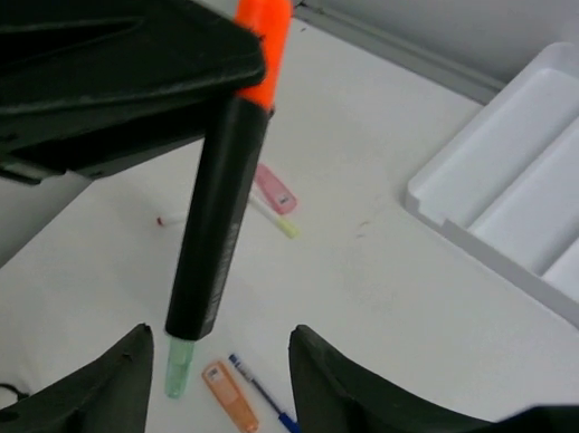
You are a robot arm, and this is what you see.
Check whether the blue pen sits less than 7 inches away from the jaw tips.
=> No
